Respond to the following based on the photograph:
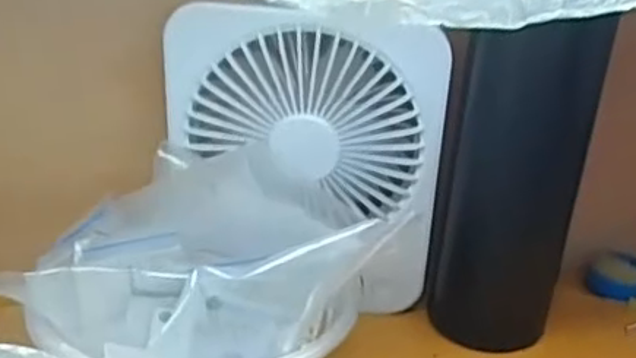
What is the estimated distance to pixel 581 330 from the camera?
44.4cm

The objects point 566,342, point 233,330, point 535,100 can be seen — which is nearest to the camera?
point 233,330

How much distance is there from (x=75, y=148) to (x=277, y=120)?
4.44 inches

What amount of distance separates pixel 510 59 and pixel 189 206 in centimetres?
15.6

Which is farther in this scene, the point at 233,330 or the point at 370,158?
the point at 370,158

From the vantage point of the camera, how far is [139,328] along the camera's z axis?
12.85 inches

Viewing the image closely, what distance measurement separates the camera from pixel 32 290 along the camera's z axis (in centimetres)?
32.5

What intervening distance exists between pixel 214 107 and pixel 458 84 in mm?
114

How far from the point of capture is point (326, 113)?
15.68 inches

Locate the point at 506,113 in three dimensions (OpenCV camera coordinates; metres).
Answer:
(0.087, -0.030, 0.386)

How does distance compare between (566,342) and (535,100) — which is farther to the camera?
(566,342)

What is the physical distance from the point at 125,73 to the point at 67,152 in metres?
0.05

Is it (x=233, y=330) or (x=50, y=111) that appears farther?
(x=50, y=111)

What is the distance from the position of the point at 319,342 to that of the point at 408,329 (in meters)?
0.12

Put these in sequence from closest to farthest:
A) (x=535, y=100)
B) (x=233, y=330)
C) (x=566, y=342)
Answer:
(x=233, y=330), (x=535, y=100), (x=566, y=342)

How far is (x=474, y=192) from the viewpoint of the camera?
40.8 centimetres

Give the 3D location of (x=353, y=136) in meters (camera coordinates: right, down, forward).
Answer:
(0.017, -0.020, 0.402)

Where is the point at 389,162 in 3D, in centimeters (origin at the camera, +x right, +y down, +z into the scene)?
(3.5, -0.8, 41.0)

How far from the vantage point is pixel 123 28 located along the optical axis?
0.43 metres

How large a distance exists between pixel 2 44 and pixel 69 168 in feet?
0.22

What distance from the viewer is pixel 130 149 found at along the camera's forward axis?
1.446 ft

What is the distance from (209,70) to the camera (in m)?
0.40

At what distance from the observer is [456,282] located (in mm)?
428
